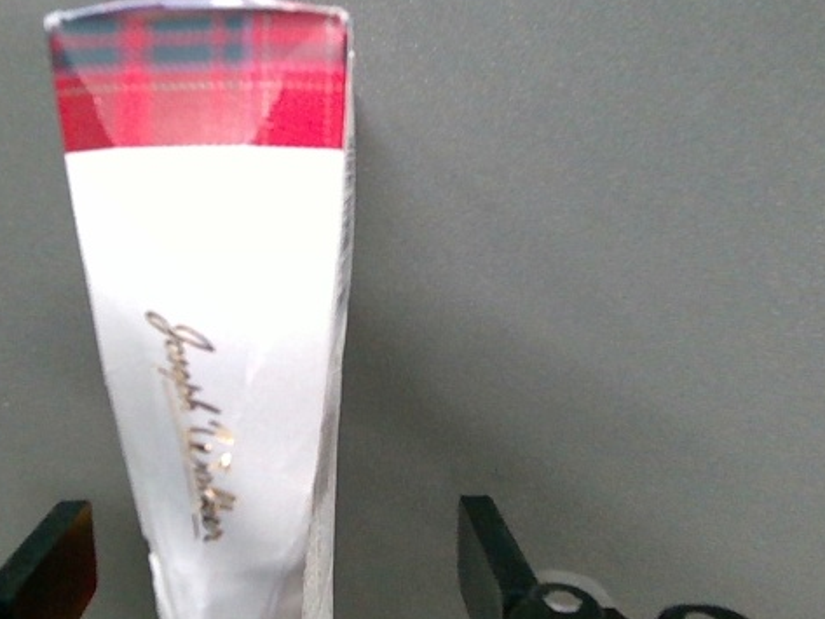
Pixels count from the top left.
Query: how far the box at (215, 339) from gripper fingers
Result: 90 mm
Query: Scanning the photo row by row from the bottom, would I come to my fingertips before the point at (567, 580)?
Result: no
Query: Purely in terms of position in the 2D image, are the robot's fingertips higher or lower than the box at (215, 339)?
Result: lower
